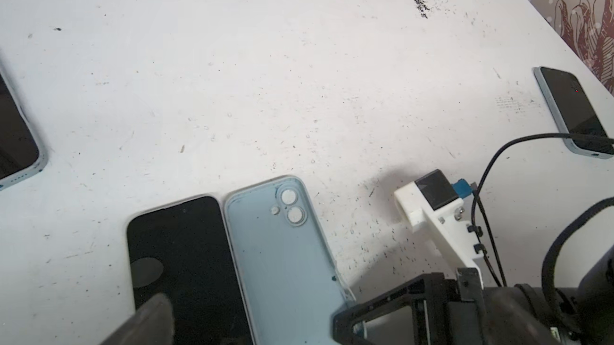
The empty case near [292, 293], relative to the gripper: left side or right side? Left, I think.
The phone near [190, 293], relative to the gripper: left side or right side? Left, I think.
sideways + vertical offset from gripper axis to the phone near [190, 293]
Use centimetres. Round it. The gripper should go 10cm left and 12cm down.
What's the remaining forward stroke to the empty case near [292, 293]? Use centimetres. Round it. About 11cm.
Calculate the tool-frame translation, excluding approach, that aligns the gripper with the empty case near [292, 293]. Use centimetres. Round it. You'd move 3cm left and 14cm down.
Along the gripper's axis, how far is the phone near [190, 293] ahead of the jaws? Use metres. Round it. Around 0.10m forward.
